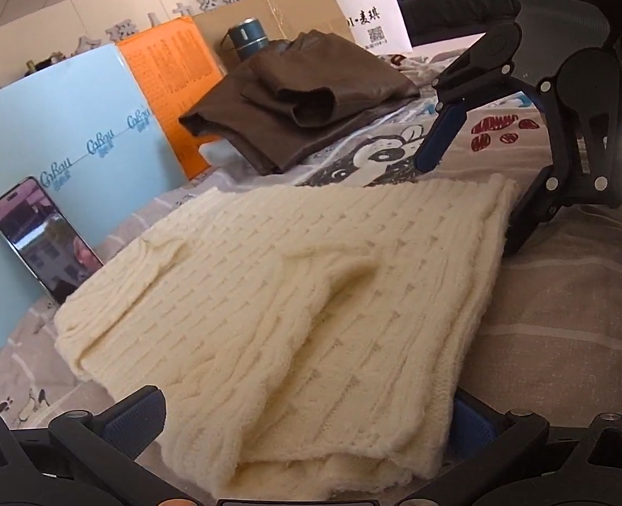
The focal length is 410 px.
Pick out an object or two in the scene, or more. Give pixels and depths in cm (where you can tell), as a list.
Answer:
- cream cable-knit sweater [276, 306]
- patterned grey bedsheet [574, 306]: 15.4 cm
- folded brown garment [299, 95]: 47.2 cm
- orange board [171, 74]: 65.8 cm

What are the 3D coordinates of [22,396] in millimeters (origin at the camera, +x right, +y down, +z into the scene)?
(-250, 118, 277)

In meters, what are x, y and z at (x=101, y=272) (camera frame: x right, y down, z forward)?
(-0.207, 0.016, 0.372)

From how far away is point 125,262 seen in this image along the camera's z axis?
36.5cm

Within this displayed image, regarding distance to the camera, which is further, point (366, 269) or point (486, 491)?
point (366, 269)

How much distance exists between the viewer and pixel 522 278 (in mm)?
181

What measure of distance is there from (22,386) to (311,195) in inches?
12.15

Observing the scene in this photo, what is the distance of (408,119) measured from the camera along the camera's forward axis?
0.453 m

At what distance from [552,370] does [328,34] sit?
59.1 cm

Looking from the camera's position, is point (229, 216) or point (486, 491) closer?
point (486, 491)

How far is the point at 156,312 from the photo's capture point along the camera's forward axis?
270 mm

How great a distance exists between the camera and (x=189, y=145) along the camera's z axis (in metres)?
0.690

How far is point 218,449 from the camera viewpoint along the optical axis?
0.452ft

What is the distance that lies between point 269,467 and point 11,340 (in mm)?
364

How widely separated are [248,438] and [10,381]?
0.979 ft

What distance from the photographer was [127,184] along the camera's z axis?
52.9 centimetres

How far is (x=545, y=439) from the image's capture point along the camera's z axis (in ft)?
0.263

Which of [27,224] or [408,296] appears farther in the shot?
[27,224]
